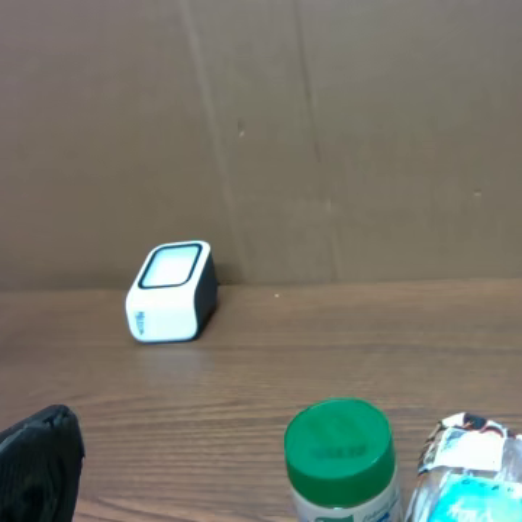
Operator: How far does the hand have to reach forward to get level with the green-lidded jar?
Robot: Roughly 4.5 inches
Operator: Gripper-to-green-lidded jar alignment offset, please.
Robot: Right by 0.3 inches / down by 5.5 inches
